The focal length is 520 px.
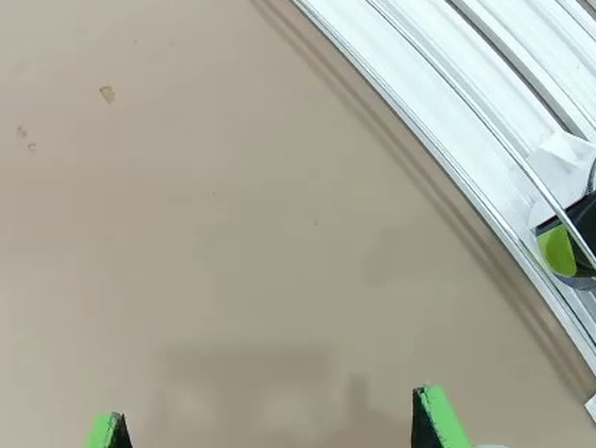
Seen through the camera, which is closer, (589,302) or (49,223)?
(589,302)

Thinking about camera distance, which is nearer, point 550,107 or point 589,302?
point 589,302

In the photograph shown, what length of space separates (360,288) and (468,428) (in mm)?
88

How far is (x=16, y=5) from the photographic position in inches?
11.87

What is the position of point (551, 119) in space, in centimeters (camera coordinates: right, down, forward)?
(13.4, -5.6, 25.0)

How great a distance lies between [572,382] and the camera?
0.231 meters

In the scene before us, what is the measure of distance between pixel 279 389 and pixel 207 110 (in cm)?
14.8

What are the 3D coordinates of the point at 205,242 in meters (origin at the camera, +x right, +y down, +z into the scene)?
(-0.046, 0.009, 0.258)

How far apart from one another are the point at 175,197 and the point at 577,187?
7.48 inches

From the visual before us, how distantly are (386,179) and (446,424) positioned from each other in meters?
0.153

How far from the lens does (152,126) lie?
0.273m

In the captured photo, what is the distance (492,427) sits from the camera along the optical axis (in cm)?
23.0

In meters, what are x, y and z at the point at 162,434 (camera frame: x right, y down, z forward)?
(-0.068, 0.105, 0.240)

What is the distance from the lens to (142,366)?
0.813 feet

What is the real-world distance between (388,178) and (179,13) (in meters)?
0.155

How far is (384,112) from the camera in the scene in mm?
264

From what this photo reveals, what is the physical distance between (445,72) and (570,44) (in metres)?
0.083

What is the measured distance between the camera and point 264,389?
0.793 ft

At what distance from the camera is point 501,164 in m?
0.248

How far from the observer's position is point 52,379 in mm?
250
